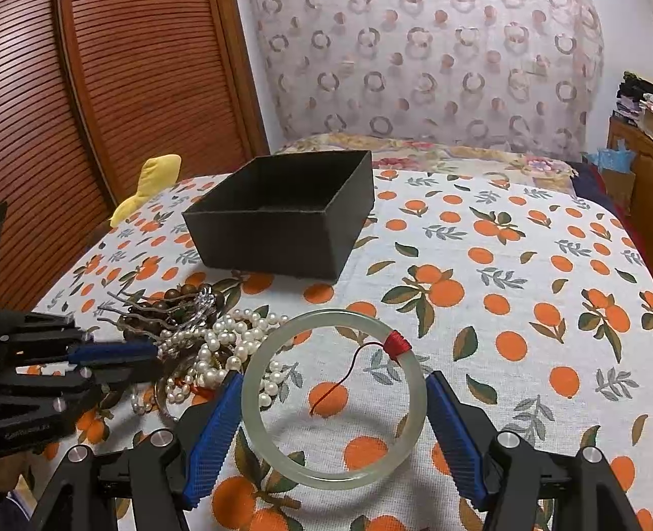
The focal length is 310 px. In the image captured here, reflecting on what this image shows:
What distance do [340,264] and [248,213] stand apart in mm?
76

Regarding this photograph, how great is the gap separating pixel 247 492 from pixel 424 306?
5.97 inches

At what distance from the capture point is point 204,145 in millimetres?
1123

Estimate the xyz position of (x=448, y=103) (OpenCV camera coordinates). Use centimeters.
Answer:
(76.9, -107.0, 171.8)

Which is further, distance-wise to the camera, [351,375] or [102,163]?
[102,163]

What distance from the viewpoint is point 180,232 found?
34.7 cm

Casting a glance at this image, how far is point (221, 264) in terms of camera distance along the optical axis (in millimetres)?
260

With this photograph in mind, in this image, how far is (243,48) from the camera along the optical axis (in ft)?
5.546

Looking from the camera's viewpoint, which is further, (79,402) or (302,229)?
(302,229)

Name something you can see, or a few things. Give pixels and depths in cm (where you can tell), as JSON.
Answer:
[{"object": "yellow cushion", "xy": [149, 179], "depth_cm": 61.1}, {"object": "pale green jade bangle", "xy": [332, 397]}, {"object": "table", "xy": [565, 361], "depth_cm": 13.8}, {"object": "slatted wooden door", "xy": [83, 82]}]

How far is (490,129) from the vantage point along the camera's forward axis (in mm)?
1702

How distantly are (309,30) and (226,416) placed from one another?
7.621 ft

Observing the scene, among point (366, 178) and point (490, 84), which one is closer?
point (366, 178)

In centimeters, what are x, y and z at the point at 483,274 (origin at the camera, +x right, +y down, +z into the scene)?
(11.5, 0.4, 20.9)

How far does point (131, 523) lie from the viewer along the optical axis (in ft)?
0.320

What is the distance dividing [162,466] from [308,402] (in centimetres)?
10.3

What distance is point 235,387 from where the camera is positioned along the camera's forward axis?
10.3 centimetres

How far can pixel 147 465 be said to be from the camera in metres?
0.057
